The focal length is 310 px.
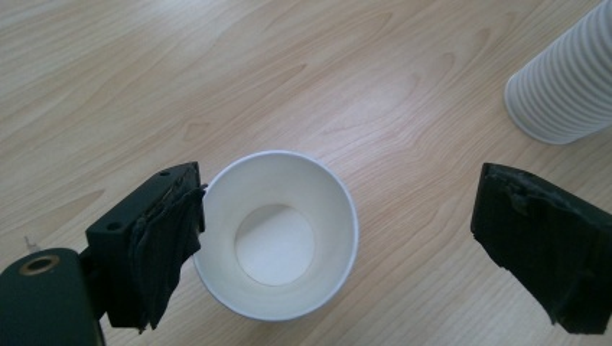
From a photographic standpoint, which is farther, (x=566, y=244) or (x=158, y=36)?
(x=158, y=36)

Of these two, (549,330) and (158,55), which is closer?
(549,330)

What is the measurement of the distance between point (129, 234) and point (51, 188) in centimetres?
19.8

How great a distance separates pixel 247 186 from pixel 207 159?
68 mm

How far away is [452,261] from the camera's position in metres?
0.217

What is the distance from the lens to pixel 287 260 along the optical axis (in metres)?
0.208

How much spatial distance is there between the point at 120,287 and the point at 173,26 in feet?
0.821

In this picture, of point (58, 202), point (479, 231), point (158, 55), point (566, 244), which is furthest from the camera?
point (158, 55)

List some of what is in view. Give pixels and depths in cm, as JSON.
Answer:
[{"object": "let-go cup", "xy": [277, 234], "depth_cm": 21.2}]

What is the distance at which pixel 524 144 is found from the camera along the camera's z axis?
0.251m

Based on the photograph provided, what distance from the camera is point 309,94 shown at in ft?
0.812

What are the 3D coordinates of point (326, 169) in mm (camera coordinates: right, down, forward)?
(9, -2, 142)

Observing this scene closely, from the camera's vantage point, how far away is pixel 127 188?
0.213m

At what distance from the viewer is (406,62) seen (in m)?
0.265

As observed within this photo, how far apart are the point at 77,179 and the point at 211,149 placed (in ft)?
0.300

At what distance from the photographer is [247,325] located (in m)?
0.194

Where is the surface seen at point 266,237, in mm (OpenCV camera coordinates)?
(-27, 43, 211)

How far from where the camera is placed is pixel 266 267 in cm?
20.5
